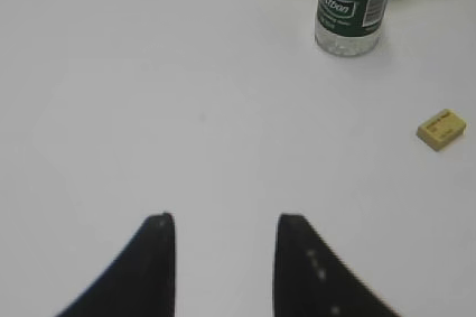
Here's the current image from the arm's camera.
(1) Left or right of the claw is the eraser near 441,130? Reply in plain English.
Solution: The eraser near 441,130 lies to the gripper's right.
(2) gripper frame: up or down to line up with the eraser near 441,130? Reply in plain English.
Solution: The gripper should go down.
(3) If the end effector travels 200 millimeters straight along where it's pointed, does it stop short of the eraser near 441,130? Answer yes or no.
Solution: Yes.
